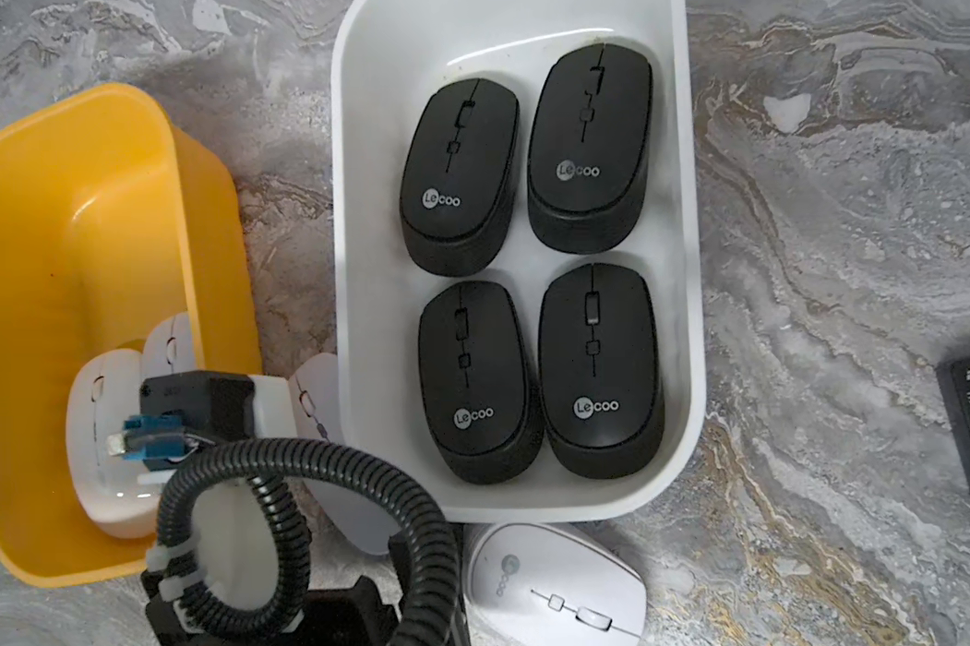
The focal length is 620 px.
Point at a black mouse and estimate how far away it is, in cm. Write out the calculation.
Location: (596, 318)
Edge pixels: (587, 264), (610, 477)
Span in the image = sqrt((610 - 587)^2 + (477 - 264)^2) = 214 px
True span ≈ 9.6 cm
Depth = focal length * true span / span in the image = 620 * 9.6 / 214 = 27.8 cm
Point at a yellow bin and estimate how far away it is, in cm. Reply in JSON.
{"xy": [98, 233], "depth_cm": 41.0}
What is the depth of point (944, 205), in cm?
28.5
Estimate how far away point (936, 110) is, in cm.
28.8
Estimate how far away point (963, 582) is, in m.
0.276
